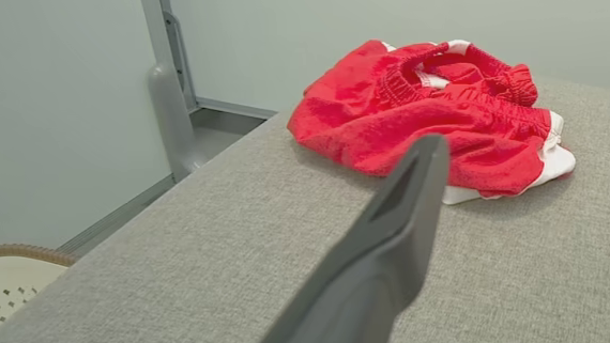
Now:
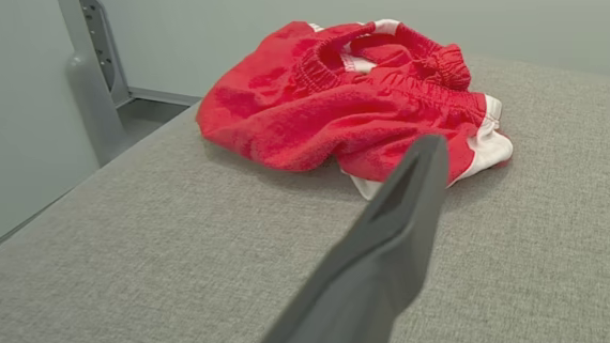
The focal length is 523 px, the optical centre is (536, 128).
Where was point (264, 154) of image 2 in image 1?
[355, 159]
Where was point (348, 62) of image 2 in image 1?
[423, 78]
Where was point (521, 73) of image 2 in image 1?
[576, 92]
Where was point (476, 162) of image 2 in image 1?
[545, 173]
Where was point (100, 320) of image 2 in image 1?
[217, 299]
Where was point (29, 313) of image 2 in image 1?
[154, 292]
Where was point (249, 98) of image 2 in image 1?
[338, 109]
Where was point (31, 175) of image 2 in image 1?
[111, 176]
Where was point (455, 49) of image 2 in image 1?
[523, 69]
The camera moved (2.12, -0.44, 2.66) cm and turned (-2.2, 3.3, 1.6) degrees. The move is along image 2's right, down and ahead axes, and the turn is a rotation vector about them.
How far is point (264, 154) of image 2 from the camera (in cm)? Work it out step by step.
Same point in image 1: (355, 159)
Lens distortion: small
Corrected for the turn = (355, 159) rotated by (2.2, -3.3, -1.6) degrees = (322, 145)
Parallax in x = 322 − 264 = 58 px
Pixels from centre = 322 − 536 = -214 px
Depth = (focal length × move right − pixels from centre × move ahead) / parallax = (523 × 2.12 − (-214) × 2.66) / 58 = (1108.76 − (-569.24)) / 58 = 1678 / 58 = 28.9 cm
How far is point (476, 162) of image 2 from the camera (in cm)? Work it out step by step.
Same point in image 1: (545, 173)
Lens distortion: small
Corrected for the turn = (545, 173) rotated by (2.2, -3.3, -1.6) degrees = (516, 153)
Parallax in x = 516 − 476 = 40 px
Pixels from centre = 516 − 536 = -20 px
Depth = (focal length × move right − pixels from centre × move ahead) / parallax = (523 × 2.12 − (-20) × 2.66) / 40 = (1108.76 − (-53.2)) / 40 = 1161.96 / 40 = 29.0 cm
